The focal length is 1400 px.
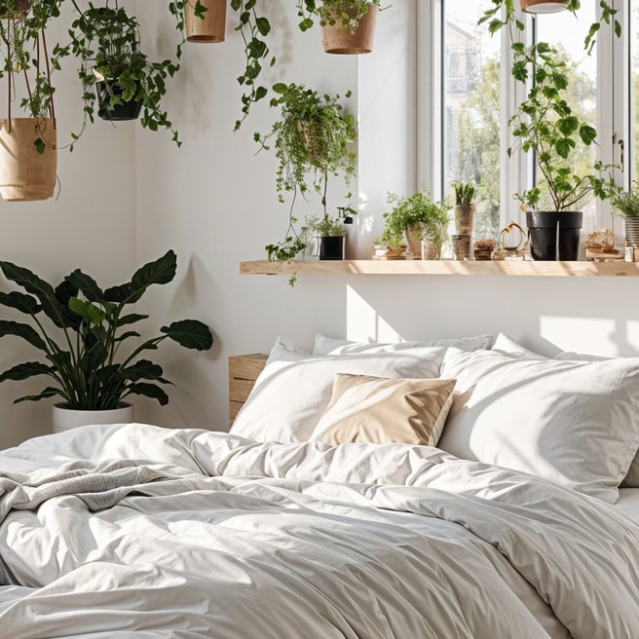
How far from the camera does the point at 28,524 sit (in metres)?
3.45

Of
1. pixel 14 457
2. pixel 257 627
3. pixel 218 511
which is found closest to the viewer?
pixel 257 627

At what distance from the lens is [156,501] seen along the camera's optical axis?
360 centimetres

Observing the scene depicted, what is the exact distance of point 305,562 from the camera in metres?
3.11

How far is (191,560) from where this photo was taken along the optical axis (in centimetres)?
311

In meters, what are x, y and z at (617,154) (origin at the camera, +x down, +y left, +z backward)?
(-0.56, -1.01, -4.71)

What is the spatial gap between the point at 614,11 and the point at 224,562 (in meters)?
2.41

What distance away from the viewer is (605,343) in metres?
4.62

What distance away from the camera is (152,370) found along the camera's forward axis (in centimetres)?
572

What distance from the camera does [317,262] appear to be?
5.21 metres

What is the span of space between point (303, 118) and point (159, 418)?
5.08 feet

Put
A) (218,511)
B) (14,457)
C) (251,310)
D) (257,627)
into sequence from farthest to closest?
(251,310)
(14,457)
(218,511)
(257,627)

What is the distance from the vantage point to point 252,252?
18.5 ft

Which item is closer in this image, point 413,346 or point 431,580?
point 431,580

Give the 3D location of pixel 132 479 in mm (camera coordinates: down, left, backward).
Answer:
(425, 494, -3753)

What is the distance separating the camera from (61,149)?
5890mm

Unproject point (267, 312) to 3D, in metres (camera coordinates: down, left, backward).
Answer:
(-0.03, 0.21, -5.62)

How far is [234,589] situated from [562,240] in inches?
83.7

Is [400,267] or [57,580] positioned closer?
[57,580]

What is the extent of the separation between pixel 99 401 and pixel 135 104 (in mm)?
1210

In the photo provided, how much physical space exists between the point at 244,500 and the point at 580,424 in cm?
107

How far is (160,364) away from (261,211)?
858 mm
